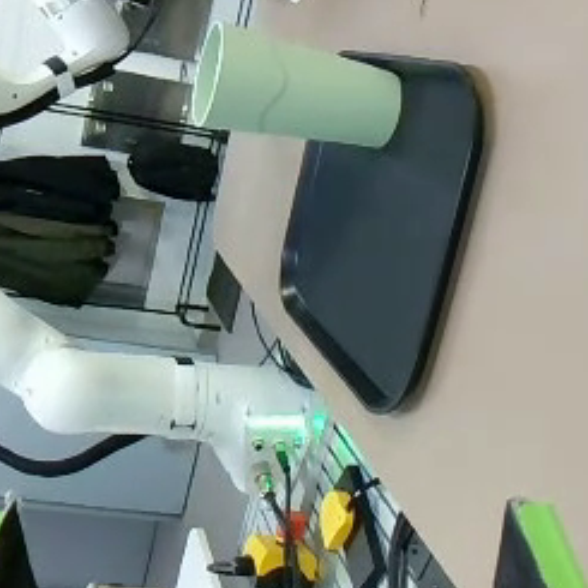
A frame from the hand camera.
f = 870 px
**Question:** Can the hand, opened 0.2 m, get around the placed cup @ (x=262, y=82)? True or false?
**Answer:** True

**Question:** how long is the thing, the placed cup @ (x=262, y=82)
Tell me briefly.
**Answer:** Roughly 0.167 m at its longest.

